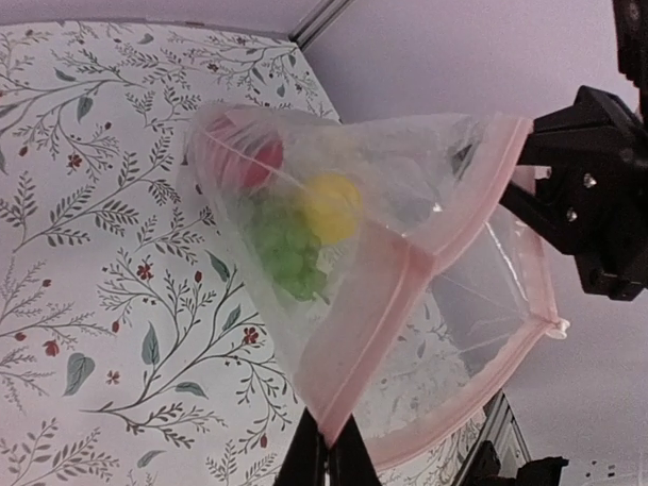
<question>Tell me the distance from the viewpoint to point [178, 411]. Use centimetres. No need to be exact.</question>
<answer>24</answer>
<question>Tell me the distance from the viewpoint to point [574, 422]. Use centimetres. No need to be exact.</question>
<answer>50</answer>
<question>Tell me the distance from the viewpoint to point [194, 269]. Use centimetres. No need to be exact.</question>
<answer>29</answer>
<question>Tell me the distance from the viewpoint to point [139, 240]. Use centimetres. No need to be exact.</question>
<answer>27</answer>
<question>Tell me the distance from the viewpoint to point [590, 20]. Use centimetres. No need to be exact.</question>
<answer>32</answer>
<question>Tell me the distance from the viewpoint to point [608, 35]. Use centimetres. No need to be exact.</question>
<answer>32</answer>
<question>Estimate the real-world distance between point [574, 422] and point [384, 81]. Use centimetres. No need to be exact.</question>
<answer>69</answer>
